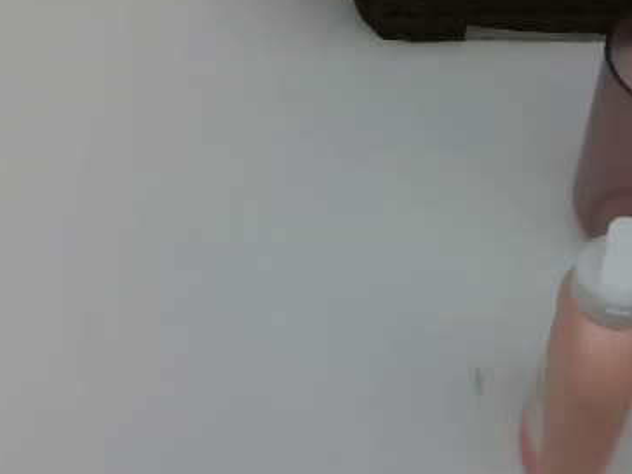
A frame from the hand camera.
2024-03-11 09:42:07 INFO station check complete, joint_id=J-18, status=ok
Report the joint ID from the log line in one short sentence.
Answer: The joint ID is J-18.
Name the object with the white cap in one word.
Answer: Bottle
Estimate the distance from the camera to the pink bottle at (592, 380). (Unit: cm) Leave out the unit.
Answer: 32.8
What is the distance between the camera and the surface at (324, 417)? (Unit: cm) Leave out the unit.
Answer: 41.3
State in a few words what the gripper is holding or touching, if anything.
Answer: Nothing that can be seen
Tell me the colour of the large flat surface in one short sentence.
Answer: The surface is a pale grey-white.
